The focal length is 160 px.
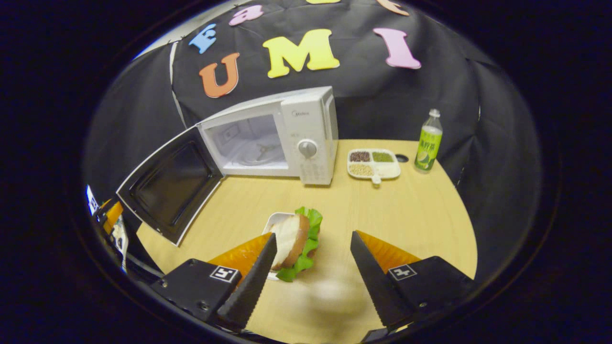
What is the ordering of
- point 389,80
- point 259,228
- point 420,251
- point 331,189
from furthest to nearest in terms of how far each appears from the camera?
1. point 389,80
2. point 331,189
3. point 259,228
4. point 420,251

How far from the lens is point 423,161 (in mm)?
336

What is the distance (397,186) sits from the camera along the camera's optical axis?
1.142 feet

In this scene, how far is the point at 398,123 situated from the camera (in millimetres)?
592

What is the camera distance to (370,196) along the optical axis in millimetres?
345

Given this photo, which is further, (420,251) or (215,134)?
(215,134)

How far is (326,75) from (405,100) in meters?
0.382

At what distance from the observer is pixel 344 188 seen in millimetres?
387

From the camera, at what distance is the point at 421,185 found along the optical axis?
32.7cm

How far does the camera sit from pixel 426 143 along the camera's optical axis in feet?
0.995

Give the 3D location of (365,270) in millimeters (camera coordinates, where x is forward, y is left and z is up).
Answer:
(93, -46, -85)

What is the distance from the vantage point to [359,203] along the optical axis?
0.335 metres

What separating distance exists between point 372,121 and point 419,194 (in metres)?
0.472

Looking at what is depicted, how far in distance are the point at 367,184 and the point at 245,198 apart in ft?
1.119

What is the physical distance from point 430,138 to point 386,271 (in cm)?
38.2

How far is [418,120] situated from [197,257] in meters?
0.986

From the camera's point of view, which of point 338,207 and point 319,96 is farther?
point 338,207

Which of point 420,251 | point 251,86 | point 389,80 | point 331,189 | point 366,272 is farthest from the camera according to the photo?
point 251,86

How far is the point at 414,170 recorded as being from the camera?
15.00 inches

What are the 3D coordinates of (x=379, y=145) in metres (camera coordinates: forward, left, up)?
(0.533, -0.277, 0.132)

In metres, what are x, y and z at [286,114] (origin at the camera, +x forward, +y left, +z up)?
(0.283, 0.041, 0.137)

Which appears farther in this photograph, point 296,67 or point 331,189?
point 296,67

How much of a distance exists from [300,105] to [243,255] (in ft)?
0.916
